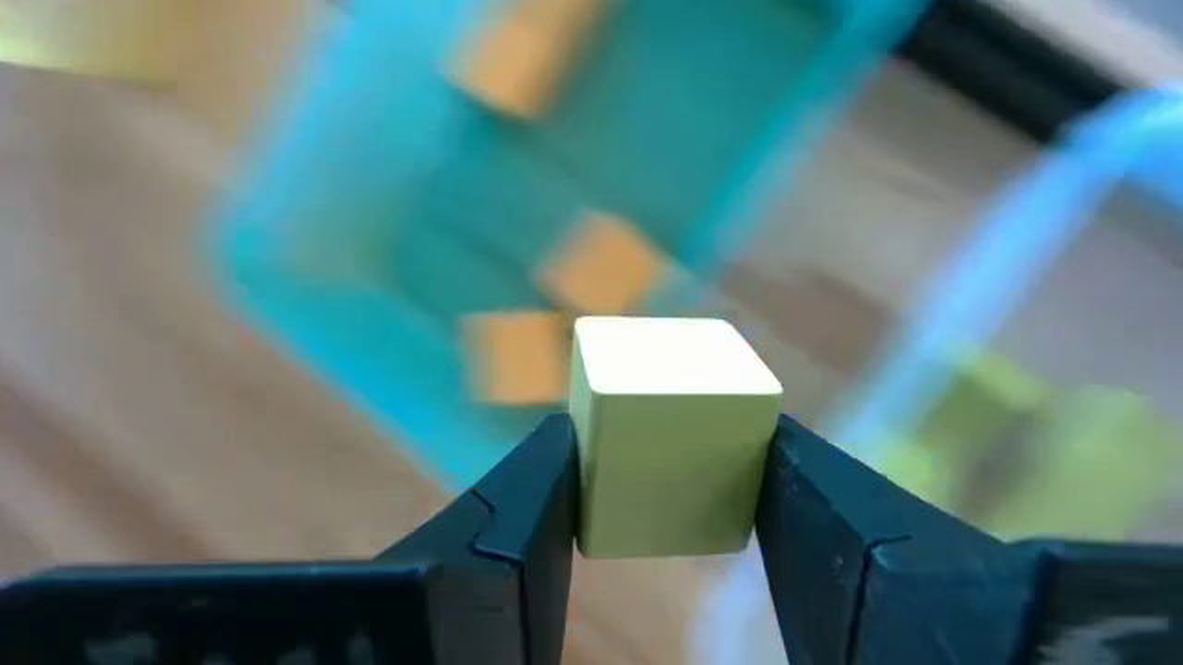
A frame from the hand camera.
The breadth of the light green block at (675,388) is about 1.1 inches.
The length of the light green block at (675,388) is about 1.5 inches.
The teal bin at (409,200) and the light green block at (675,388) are 7.4 inches apart.
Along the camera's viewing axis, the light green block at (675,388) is 3.3 inches out.
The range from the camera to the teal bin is 9.4 inches.
